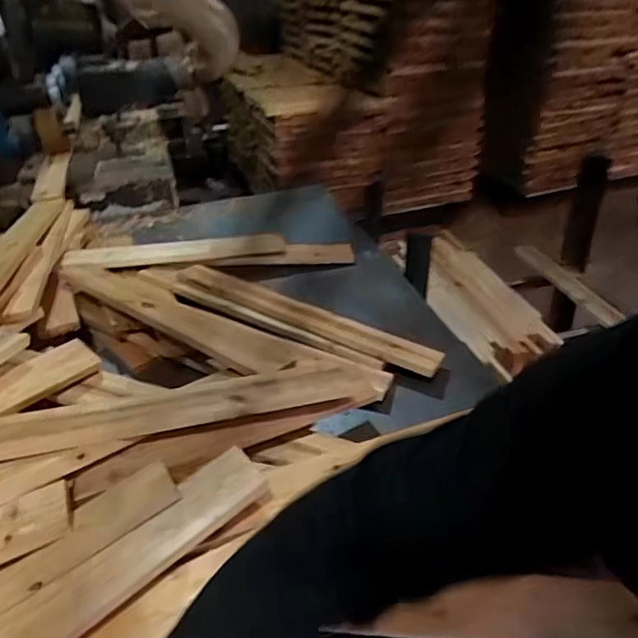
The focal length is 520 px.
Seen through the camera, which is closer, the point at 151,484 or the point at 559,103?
the point at 151,484

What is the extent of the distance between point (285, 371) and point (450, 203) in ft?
6.897

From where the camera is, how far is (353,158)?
7.478ft

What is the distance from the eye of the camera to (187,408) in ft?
1.901

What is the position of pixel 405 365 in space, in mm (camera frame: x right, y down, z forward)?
(129, 69, 765)

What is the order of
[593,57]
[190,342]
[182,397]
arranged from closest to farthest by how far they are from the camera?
[182,397]
[190,342]
[593,57]

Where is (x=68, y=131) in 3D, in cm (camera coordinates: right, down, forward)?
(-67.2, -50.4, 138.3)

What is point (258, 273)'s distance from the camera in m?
1.014

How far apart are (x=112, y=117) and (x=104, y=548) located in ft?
5.269

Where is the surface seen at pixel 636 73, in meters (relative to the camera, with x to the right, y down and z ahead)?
(1.409, -1.088, 2.287)

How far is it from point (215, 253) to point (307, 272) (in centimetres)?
18.7

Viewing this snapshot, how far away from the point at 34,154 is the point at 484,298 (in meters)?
1.208

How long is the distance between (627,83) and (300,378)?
2.407 meters

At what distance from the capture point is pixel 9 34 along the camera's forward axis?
1691 millimetres

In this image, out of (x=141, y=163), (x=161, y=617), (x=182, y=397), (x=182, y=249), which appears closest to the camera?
(x=161, y=617)

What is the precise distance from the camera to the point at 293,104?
210.0 centimetres

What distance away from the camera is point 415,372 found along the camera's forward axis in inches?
29.88

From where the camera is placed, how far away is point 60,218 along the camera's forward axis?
1116mm

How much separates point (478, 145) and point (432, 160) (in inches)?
8.39

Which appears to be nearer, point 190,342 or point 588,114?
point 190,342

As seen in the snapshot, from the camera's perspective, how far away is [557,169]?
8.414 ft

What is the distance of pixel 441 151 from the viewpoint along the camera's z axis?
92.91 inches

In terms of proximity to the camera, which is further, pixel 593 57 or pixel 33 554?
pixel 593 57
